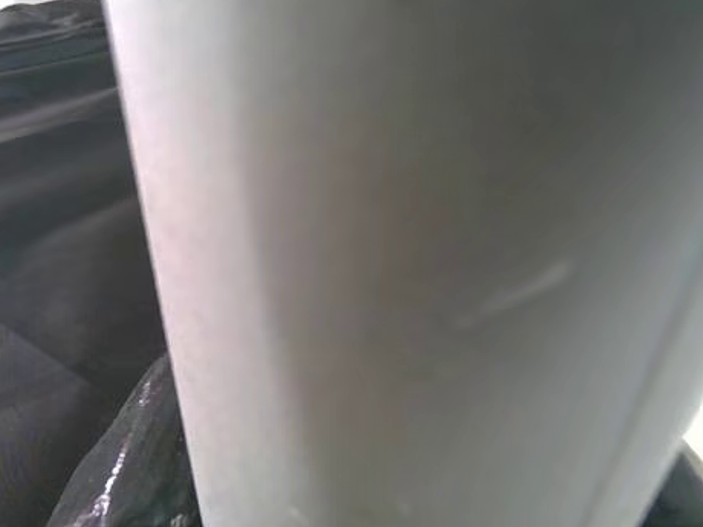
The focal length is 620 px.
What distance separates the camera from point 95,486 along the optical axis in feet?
0.19

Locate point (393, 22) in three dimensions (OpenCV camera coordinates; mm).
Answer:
(3, -16, 42)

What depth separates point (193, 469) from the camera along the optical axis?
0.195ft

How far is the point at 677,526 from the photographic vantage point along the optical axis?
6.4 cm

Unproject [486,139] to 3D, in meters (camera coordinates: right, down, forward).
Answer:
(0.009, -0.009, 0.044)

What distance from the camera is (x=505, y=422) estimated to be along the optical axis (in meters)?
0.06

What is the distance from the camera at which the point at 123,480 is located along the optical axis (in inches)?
2.33

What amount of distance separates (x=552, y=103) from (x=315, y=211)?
1.9 centimetres

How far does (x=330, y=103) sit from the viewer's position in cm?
4.5

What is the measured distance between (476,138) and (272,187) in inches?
0.63

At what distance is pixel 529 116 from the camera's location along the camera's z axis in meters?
0.04

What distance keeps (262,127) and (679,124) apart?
30 mm

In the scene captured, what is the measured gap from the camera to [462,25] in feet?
0.14

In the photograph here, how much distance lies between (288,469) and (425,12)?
4.1 centimetres

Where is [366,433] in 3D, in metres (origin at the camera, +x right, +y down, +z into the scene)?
(0.001, 0.016, 0.057)

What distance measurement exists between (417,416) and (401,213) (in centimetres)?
2.0

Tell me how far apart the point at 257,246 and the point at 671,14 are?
0.111ft

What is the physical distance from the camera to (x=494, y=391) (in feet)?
0.18
